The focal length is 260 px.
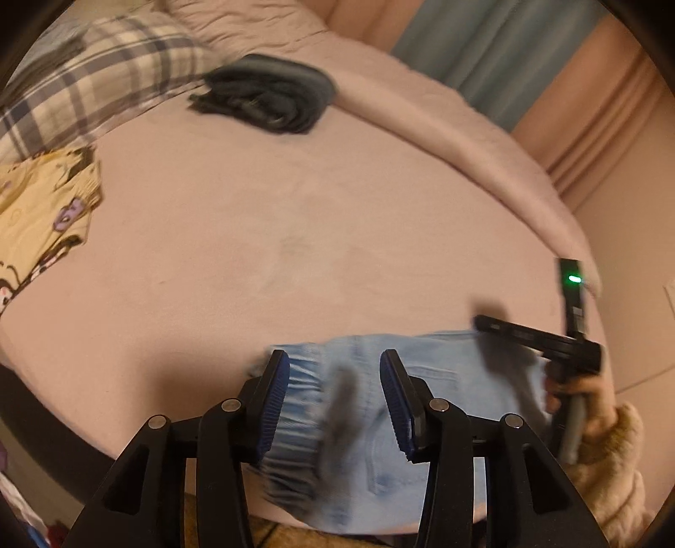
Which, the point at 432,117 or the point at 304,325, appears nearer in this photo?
the point at 304,325

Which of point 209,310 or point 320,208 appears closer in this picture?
point 209,310

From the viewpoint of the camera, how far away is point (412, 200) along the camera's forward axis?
1.289 ft

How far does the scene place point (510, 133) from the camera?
105.0cm

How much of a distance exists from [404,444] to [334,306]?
0.559 ft

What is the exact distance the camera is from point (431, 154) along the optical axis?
55.8 centimetres

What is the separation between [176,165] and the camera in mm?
253

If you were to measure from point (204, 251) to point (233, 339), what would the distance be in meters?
0.09

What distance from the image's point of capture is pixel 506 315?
0.34 metres

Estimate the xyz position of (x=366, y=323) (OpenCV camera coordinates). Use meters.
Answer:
(0.028, 0.032, 0.242)

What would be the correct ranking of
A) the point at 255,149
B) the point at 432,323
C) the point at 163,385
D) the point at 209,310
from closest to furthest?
1. the point at 163,385
2. the point at 209,310
3. the point at 432,323
4. the point at 255,149

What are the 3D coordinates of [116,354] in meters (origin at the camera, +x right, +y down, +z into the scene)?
(-0.167, 0.050, 0.141)

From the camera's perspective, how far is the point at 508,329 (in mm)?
254

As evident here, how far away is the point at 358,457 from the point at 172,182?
331 mm

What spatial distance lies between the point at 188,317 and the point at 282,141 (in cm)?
30.3

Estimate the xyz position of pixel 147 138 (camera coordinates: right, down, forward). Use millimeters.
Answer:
(-275, -219, 257)

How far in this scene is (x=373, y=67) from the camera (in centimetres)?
69.6

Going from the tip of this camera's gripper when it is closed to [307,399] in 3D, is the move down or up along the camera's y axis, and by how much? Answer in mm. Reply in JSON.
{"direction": "down", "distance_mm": 46}

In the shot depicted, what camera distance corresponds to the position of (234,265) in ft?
0.72

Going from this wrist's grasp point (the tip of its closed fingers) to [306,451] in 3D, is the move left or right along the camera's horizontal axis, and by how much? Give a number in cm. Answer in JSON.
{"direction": "left", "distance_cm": 2.2}

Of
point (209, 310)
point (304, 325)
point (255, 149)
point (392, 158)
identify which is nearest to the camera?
point (209, 310)

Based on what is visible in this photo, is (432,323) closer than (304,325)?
No

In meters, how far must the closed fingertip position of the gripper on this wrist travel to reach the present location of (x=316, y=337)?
0.09

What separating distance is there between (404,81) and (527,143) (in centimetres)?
93.3

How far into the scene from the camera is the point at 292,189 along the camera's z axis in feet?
0.98

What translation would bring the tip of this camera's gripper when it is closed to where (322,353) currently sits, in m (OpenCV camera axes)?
(-0.011, 0.016, 0.071)

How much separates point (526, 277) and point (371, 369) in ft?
1.46
